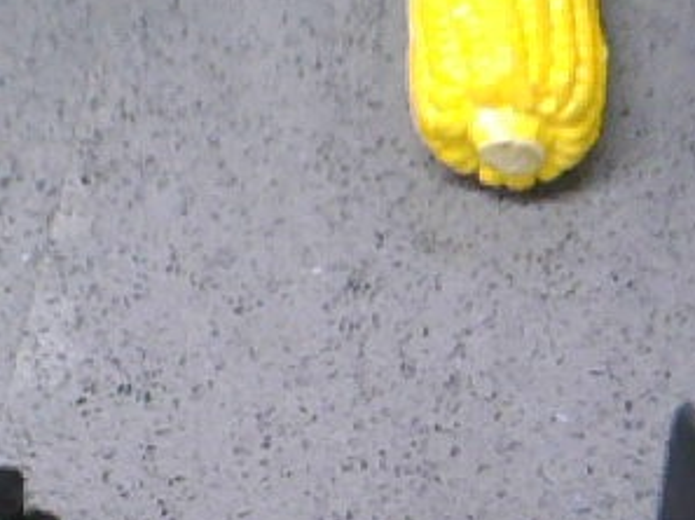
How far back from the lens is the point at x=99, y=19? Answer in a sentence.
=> It's 35.1 centimetres away.
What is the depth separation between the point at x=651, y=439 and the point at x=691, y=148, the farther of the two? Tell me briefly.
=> 4.5 centimetres.
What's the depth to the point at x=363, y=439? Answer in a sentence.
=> It's 27.6 centimetres away.
